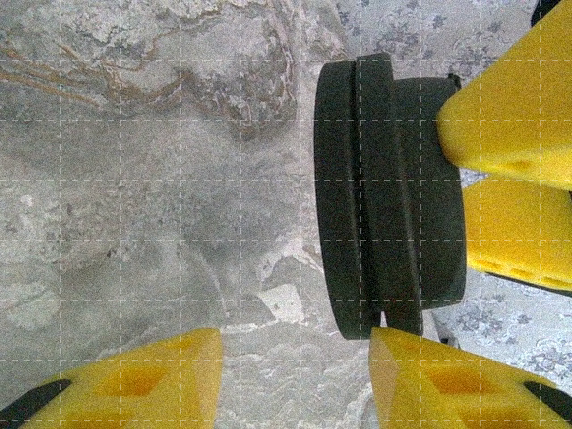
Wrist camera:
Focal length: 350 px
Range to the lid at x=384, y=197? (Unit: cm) ~8.4 cm
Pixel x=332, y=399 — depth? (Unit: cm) ~19.2 cm
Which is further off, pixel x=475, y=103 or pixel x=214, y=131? pixel x=214, y=131
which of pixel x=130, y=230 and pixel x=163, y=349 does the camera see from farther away pixel x=130, y=230
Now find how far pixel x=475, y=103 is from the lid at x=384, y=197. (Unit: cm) ~2.8 cm
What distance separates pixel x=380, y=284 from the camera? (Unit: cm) ~9.0 cm
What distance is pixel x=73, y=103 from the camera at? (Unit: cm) ~11.1 cm
